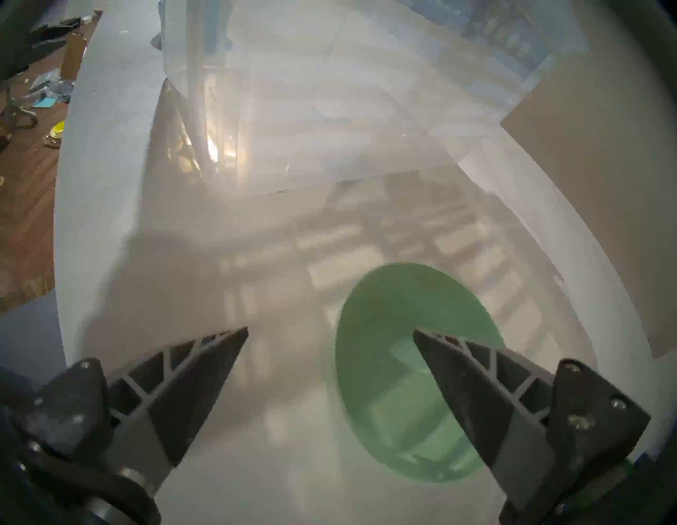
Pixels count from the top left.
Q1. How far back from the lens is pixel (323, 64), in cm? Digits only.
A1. 12.4

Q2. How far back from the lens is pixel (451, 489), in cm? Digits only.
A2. 14.2

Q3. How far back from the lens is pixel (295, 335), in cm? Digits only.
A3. 16.2

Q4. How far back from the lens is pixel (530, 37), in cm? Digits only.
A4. 15.9

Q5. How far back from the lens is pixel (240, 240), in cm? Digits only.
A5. 18.3

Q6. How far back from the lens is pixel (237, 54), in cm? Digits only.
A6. 10.2

